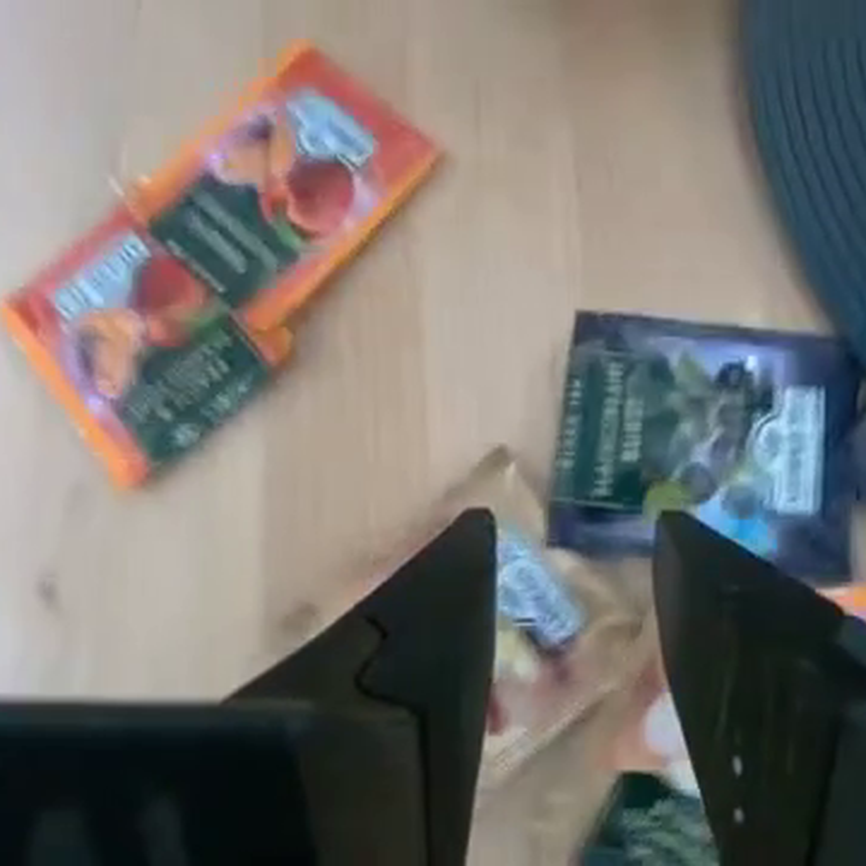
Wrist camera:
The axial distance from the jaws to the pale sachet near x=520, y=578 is 7.8 cm.
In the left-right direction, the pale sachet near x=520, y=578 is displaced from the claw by 0.7 cm left.
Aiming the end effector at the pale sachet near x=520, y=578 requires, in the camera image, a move down.
